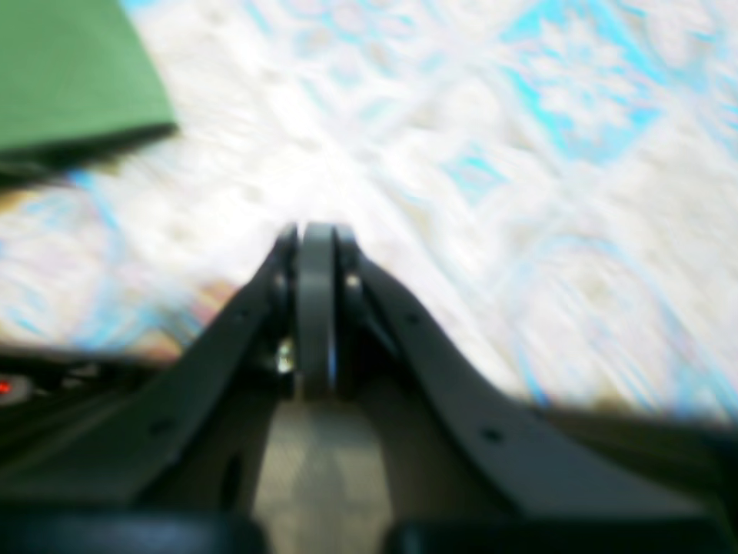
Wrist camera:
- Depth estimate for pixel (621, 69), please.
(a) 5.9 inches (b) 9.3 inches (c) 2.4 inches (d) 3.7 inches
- (b) 9.3 inches
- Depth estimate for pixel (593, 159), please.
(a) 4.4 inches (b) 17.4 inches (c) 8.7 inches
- (c) 8.7 inches
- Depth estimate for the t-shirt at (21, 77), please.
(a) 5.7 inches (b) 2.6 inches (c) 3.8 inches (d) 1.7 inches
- (a) 5.7 inches
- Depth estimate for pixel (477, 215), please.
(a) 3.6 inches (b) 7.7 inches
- (b) 7.7 inches
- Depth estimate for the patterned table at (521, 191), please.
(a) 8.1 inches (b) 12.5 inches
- (a) 8.1 inches
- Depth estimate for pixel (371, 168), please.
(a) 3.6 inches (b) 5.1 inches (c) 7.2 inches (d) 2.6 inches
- (c) 7.2 inches
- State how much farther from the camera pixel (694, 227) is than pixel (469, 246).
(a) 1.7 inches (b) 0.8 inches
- (a) 1.7 inches
